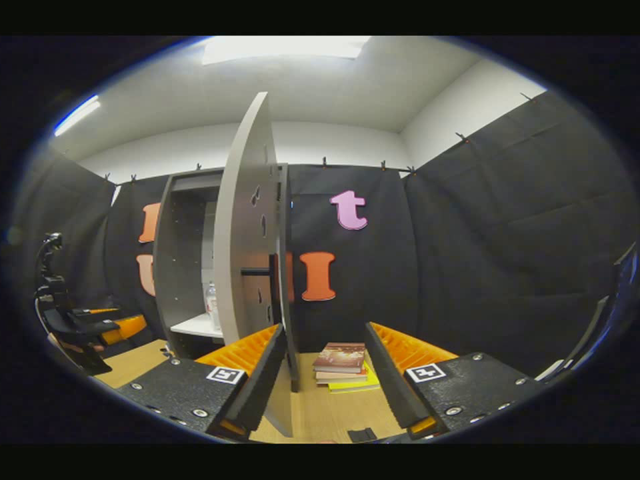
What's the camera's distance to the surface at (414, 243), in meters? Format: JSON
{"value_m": 1.072}

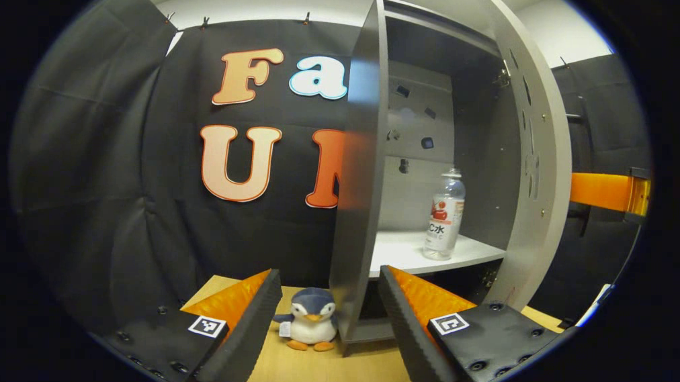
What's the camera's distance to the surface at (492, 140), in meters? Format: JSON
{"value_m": 0.453}

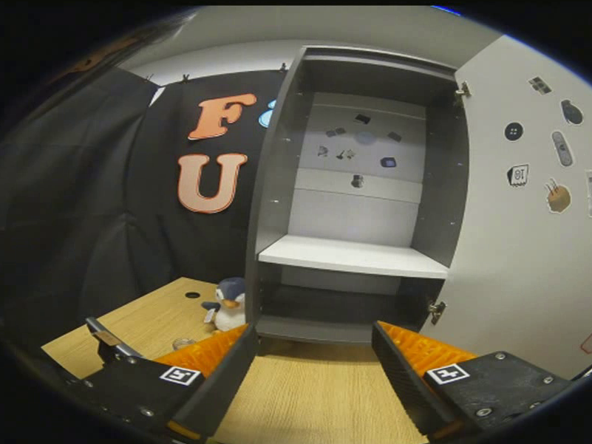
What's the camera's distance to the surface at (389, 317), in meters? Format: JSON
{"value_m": 0.556}

